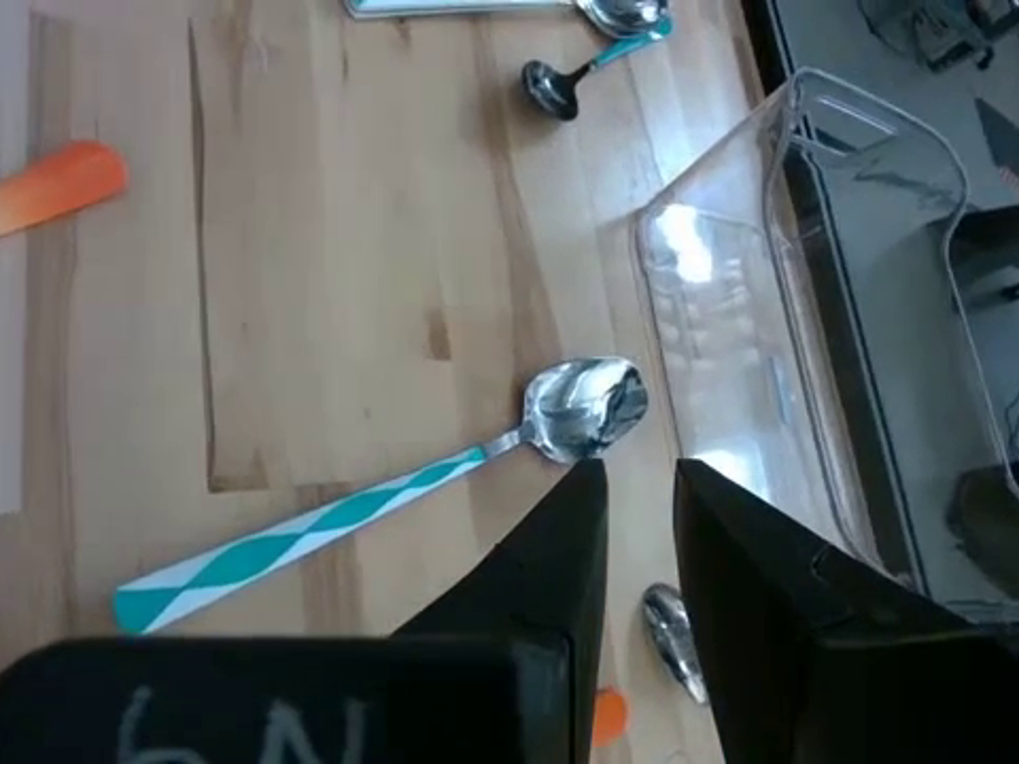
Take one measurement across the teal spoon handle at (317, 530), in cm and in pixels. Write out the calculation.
True size ≈ 14.0 cm
Edge pixels: (117, 616), (517, 445)
Size in pixels = √((517 − 117)² + (616 − 445)²) = 435 px
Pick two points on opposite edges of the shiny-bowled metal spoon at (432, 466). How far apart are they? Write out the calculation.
True size ≈ 19.0 cm
Edge pixels: (115, 592), (642, 384)
Size in pixels = √((642 − 115)² + (592 − 384)²) = 567 px
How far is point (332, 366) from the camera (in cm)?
24.1
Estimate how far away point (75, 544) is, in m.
0.184
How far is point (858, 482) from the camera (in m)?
0.423
